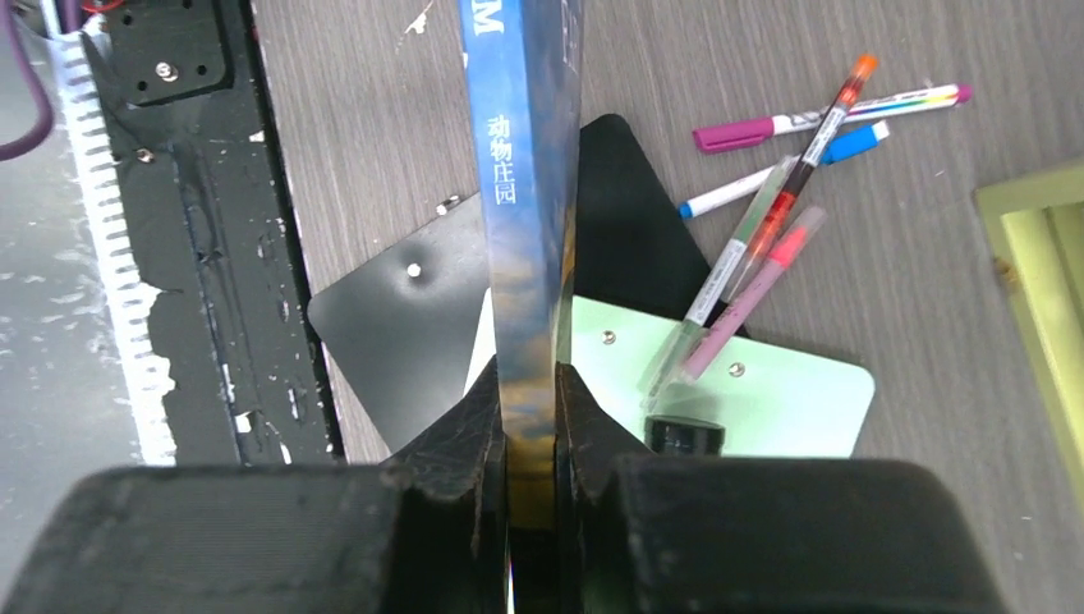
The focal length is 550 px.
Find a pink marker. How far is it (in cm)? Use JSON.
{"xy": [784, 252], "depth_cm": 29.2}
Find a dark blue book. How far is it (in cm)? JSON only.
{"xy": [520, 32], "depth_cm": 7.3}
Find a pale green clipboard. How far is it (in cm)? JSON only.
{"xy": [788, 399], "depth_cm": 30.1}
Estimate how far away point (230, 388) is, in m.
0.35
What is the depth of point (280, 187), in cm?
34.1
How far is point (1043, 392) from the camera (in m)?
0.29
